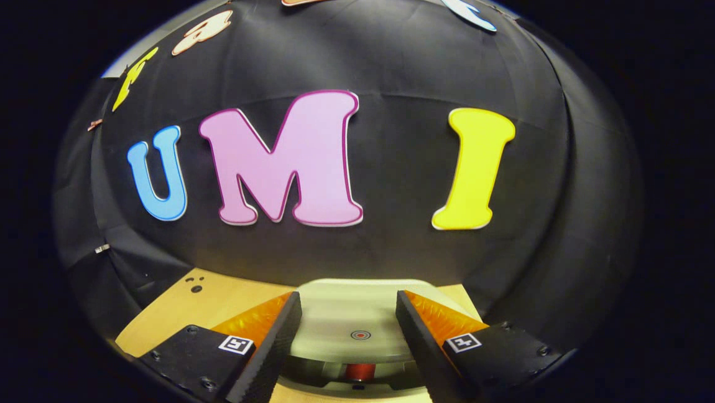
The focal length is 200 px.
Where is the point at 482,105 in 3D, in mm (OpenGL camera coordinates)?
(249, 217, -292)

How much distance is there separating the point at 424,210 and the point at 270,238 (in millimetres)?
372

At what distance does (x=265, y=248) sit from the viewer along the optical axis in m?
0.475

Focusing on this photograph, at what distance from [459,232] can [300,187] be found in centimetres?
37.2

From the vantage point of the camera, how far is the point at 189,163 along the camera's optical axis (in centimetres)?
35.3

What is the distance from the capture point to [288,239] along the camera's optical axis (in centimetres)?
45.2

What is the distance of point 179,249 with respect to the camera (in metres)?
0.529

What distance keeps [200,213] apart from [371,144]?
19.12 inches

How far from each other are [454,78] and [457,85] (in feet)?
0.056

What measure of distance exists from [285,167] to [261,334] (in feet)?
1.121

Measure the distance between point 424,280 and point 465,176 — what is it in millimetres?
351

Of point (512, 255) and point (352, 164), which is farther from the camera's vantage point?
point (512, 255)

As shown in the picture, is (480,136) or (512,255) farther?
(512,255)

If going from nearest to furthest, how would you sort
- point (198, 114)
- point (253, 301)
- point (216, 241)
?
point (198, 114) → point (216, 241) → point (253, 301)

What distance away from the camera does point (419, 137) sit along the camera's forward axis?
1.098 ft

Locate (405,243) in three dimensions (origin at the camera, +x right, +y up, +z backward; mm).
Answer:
(112, -109, -443)

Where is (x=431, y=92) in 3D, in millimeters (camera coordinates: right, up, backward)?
(138, 226, -295)

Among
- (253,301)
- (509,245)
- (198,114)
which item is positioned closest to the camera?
(198,114)

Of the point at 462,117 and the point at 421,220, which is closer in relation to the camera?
the point at 462,117

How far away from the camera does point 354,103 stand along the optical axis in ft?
1.025

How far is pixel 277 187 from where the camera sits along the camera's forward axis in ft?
1.260

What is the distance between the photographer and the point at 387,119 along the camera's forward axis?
12.77 inches

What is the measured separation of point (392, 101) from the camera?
0.309 meters
